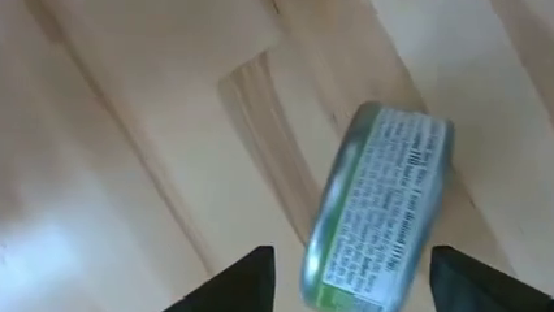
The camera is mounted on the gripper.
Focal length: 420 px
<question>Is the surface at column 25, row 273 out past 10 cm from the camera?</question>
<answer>Yep</answer>
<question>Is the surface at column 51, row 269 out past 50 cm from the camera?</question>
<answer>Nope</answer>
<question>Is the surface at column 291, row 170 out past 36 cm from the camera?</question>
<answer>Nope</answer>
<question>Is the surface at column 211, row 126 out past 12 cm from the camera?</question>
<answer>Yep</answer>
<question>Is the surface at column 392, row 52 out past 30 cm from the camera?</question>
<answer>Nope</answer>
